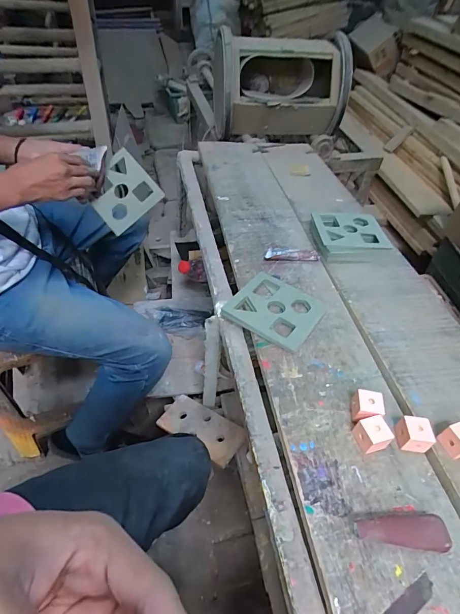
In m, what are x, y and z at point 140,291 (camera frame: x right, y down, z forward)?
(-0.351, -0.061, 1.423)

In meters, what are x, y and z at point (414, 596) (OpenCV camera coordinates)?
(0.178, 0.278, 0.348)

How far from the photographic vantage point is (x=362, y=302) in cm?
63.7

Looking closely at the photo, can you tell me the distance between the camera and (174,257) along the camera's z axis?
4.049 ft

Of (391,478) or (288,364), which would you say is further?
(288,364)

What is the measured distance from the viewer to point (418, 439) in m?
0.438

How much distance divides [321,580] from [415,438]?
0.631 ft

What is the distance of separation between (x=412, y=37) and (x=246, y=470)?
2.665 metres

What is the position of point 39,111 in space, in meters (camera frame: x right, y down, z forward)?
(-1.079, -1.108, 2.051)

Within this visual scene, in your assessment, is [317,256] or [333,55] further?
[333,55]

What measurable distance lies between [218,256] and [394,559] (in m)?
0.541

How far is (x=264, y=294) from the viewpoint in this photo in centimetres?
64.0

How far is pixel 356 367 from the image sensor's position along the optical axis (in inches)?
21.34

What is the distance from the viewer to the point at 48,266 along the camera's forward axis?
2.386 feet

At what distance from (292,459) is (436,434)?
0.194m

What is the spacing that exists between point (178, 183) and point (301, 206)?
15.78 inches

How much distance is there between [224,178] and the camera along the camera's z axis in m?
0.944

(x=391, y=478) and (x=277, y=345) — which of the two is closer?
(x=391, y=478)

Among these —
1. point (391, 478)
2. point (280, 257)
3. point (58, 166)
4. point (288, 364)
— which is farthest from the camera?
point (280, 257)

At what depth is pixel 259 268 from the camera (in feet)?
2.274

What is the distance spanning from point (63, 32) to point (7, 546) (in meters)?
1.432

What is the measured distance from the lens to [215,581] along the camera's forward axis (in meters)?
0.861

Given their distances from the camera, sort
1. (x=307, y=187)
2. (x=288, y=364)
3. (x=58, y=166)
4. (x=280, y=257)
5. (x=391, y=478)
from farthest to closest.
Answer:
1. (x=307, y=187)
2. (x=280, y=257)
3. (x=58, y=166)
4. (x=288, y=364)
5. (x=391, y=478)
